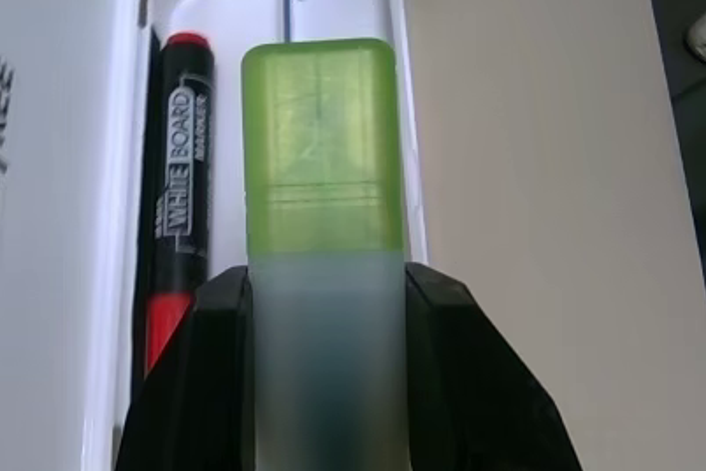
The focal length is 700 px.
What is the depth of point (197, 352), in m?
0.096
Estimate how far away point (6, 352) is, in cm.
17.4
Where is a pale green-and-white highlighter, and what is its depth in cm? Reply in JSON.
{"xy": [318, 139], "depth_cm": 11.5}
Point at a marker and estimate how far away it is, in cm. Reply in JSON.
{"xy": [178, 176], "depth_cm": 21.3}
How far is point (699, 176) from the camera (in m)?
0.370
